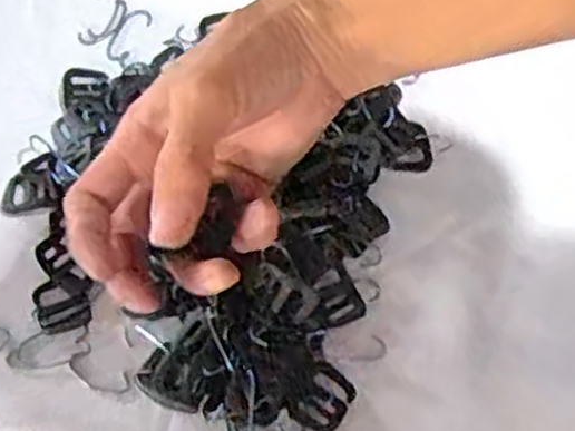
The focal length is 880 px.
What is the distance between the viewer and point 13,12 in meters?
0.525

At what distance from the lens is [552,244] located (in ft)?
1.566

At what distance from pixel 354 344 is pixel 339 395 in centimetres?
2.9

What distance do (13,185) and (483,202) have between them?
0.818ft

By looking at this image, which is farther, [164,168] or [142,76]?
[142,76]

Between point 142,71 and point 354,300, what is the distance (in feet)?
0.590

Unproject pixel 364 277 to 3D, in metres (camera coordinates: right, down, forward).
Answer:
(0.039, 0.032, 0.450)

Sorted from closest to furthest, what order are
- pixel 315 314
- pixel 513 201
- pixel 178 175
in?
1. pixel 178 175
2. pixel 315 314
3. pixel 513 201

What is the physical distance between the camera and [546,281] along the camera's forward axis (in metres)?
0.469

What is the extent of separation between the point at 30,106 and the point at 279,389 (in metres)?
0.214

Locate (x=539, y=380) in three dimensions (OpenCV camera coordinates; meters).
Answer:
(0.125, 0.082, 0.445)

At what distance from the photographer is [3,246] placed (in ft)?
1.428

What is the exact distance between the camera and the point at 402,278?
17.88 inches

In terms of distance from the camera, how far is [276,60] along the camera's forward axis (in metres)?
0.325

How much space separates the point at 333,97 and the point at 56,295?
0.173m

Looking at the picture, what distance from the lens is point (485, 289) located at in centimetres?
46.3

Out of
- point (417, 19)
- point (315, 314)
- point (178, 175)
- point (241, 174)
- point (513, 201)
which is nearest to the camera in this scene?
point (178, 175)

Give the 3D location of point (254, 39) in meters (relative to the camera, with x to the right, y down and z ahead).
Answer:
(-0.012, -0.064, 0.322)

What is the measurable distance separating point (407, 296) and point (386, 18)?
0.554 ft

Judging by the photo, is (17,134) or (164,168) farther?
(17,134)

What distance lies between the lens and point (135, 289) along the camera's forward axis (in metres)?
0.323

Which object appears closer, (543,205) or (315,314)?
(315,314)

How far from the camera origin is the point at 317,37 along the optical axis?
33.0 centimetres
